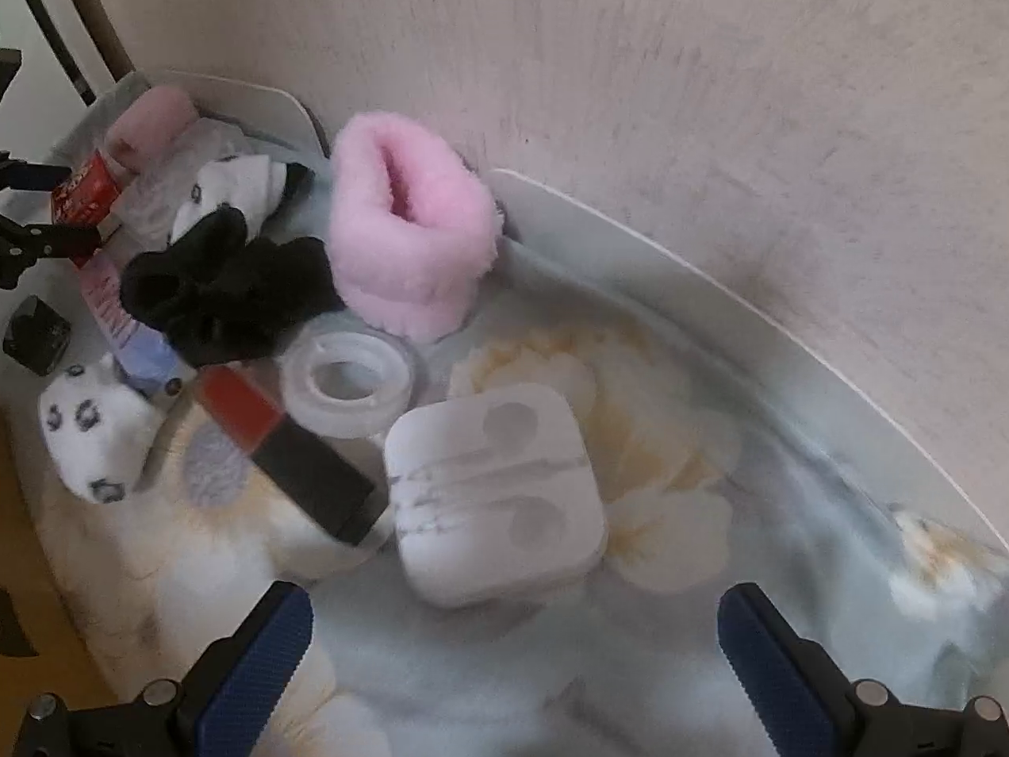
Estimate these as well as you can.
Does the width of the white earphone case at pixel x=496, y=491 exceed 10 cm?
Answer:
no
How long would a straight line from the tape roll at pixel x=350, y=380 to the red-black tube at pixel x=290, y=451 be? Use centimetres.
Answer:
3.1
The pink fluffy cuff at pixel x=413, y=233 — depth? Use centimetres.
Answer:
12.0
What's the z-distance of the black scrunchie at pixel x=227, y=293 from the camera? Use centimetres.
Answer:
12.9
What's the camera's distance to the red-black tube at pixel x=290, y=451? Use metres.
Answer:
0.133
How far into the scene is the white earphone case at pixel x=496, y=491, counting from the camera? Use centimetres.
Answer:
13.8
